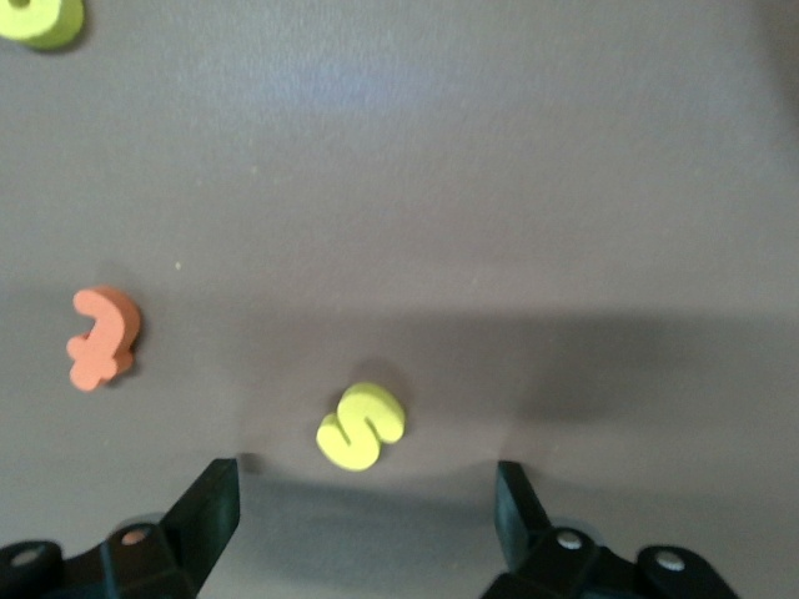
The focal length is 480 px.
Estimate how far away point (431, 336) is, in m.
0.141
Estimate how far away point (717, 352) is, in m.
0.134
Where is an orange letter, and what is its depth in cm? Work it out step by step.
Location: (99, 333)
Opposite edges: (97, 385), (110, 287)
Span in pixels = √((110 - 97)² + (385 - 287)²) = 99 px
Physical span ≈ 3.0 cm
Distance = focal length × physical span / span in pixels = 480 × 3.0 / 99 = 14.5 cm
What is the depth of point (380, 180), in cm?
13.4
